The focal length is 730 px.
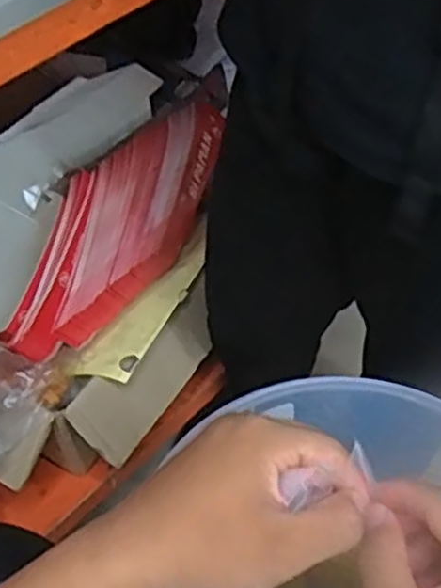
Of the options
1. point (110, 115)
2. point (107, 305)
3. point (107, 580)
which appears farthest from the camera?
point (110, 115)

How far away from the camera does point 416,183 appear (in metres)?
0.539

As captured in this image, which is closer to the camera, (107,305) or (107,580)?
(107,580)

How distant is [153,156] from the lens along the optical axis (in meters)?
0.972

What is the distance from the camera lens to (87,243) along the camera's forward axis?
0.891 m

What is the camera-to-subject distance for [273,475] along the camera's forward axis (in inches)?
13.54

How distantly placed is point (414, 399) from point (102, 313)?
0.544 metres

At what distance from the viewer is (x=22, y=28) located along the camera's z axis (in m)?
0.473

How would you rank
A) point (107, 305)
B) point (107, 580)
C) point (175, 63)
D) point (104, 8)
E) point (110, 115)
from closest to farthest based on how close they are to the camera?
1. point (107, 580)
2. point (104, 8)
3. point (107, 305)
4. point (110, 115)
5. point (175, 63)

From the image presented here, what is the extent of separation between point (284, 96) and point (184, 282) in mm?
419

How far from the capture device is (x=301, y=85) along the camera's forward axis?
59.0 cm

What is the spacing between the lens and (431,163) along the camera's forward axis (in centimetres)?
52.1

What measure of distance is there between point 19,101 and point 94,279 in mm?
369

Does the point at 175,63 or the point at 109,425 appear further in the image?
the point at 175,63

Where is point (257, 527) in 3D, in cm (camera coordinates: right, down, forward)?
(1.6, 10.5, 32.5)

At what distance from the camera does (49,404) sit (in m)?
0.876

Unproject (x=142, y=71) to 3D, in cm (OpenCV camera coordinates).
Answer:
(-11.5, -32.7, 109.5)

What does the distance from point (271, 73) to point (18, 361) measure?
0.489 meters

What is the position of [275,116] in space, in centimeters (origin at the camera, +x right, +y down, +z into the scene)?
(4.7, -15.1, 63.5)

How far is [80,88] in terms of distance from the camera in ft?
3.570

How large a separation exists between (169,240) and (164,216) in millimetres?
34

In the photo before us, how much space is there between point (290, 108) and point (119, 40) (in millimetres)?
707

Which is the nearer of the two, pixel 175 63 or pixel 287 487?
pixel 287 487
